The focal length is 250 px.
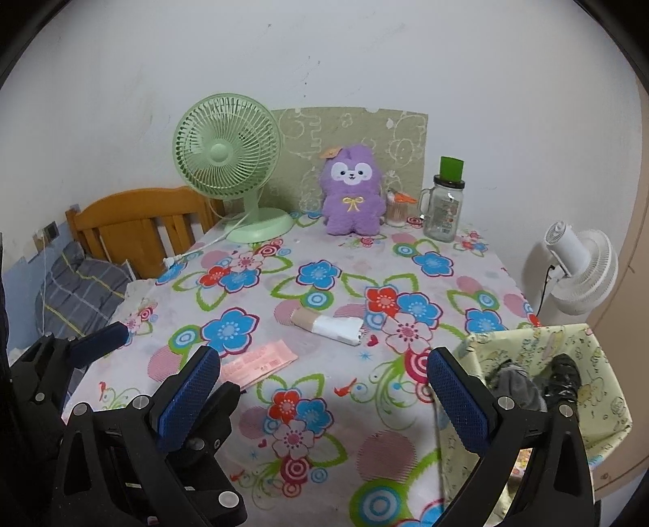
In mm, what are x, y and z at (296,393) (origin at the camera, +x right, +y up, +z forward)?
(-28, -126, 251)

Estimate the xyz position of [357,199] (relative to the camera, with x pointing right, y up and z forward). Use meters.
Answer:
(0.075, 0.168, 0.512)

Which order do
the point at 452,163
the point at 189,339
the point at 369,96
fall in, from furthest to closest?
the point at 369,96, the point at 452,163, the point at 189,339

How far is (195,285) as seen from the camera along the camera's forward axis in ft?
1.362

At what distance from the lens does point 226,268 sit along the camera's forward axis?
45.2cm

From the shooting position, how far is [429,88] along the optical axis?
17.23 inches

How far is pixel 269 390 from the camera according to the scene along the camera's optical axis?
253 mm

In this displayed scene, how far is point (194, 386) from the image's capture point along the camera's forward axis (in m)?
0.083

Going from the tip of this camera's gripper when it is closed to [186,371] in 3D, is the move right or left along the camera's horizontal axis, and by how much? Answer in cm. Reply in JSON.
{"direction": "left", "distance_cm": 5.6}

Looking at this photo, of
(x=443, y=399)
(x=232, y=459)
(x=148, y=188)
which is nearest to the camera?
(x=443, y=399)

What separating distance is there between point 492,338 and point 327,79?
0.619 metres

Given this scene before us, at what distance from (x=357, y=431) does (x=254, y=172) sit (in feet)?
1.448

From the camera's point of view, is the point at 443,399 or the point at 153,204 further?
the point at 153,204

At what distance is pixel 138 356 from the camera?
27.9 cm

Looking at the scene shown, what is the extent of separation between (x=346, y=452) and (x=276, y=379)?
0.376 feet

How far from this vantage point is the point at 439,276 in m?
0.414

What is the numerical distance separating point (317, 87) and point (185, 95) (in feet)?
1.251

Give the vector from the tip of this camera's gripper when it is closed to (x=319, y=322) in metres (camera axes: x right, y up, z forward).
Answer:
(-0.005, -0.020, 0.188)

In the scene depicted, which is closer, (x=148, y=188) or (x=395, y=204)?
(x=395, y=204)

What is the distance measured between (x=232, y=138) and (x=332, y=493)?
51.4cm

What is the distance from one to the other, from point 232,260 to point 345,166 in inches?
12.62

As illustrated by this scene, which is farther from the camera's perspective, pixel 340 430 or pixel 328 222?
pixel 328 222

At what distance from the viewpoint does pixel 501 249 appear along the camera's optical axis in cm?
64.8

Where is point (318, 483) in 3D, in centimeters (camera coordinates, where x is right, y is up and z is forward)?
(-0.4, -18.5, 16.9)

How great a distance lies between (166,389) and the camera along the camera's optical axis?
73mm

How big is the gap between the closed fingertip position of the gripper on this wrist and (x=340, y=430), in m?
0.143

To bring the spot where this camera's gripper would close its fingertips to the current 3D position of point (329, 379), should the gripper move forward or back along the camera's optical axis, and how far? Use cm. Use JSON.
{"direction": "forward", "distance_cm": 13.5}
